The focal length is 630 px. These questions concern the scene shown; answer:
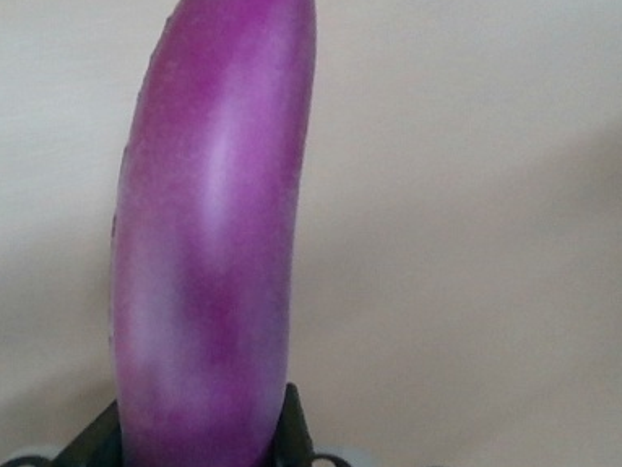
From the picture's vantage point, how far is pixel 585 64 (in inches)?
10.87

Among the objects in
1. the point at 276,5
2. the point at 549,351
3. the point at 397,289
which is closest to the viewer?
the point at 276,5

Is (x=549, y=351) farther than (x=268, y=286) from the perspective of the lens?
Yes

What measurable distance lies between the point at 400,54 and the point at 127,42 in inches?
4.17

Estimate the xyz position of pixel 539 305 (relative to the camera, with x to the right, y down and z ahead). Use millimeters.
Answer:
(93, 29, 273)

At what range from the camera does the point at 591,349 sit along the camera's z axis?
28.2 cm

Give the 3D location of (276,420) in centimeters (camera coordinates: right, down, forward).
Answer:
(-0.7, 3.8, 13.2)

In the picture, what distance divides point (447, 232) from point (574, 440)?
104mm

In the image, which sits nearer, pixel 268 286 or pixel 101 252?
pixel 268 286

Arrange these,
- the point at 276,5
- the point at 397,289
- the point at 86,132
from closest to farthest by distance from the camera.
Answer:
the point at 276,5, the point at 86,132, the point at 397,289

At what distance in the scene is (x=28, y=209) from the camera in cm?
20.6

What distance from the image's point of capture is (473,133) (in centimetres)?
26.0

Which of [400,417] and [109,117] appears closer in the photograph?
[109,117]

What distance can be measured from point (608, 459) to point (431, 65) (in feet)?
0.597

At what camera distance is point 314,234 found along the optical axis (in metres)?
0.239

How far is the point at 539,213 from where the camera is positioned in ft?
0.889

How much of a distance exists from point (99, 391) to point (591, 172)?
8.56 inches

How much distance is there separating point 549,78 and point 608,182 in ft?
0.170

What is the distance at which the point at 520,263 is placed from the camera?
0.882 feet

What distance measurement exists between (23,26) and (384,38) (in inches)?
5.29

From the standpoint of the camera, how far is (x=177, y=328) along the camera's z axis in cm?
11.3

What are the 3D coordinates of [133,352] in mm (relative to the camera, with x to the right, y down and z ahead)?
(-34, 22, 118)

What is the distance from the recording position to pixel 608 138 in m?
0.281
